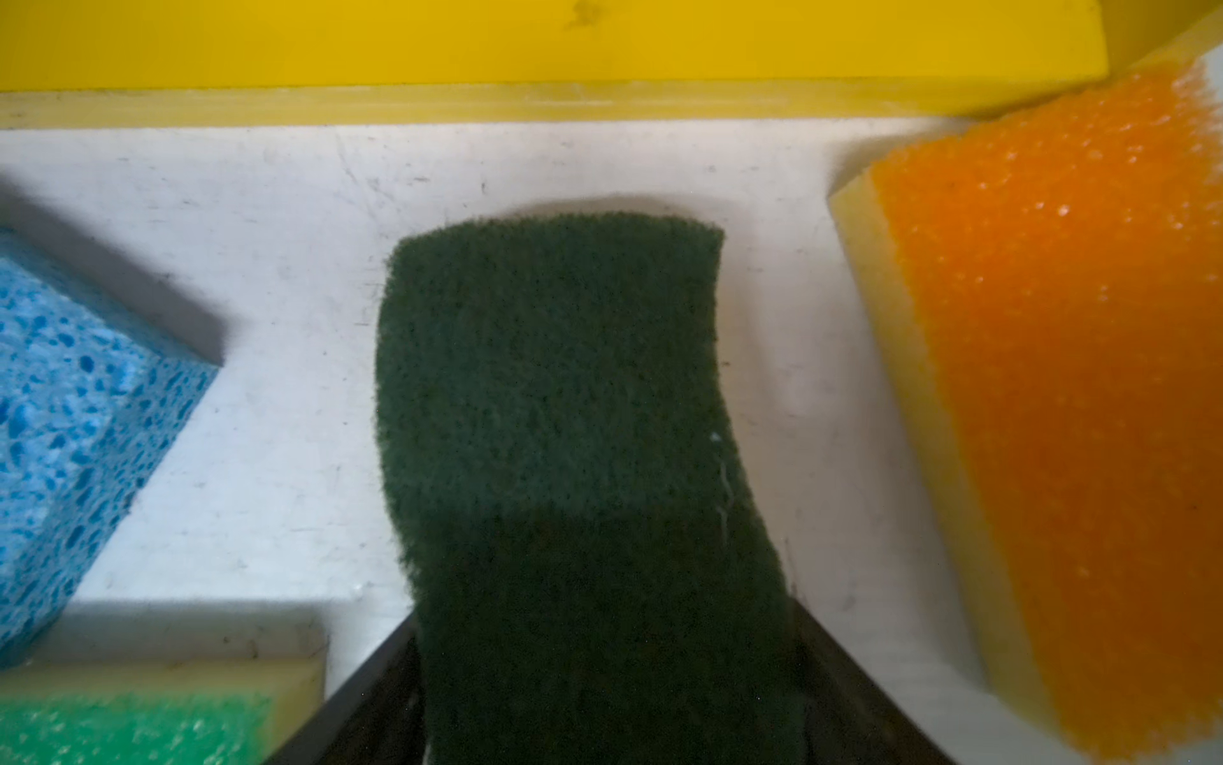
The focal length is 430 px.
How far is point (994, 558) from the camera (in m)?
0.082
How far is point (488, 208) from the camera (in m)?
0.106
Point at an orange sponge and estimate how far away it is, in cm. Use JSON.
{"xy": [1034, 237], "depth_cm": 8.4}
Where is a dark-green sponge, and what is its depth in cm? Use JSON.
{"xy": [592, 559], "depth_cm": 7.4}
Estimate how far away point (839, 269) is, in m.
0.102
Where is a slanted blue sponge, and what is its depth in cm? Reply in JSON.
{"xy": [104, 386], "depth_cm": 8.6}
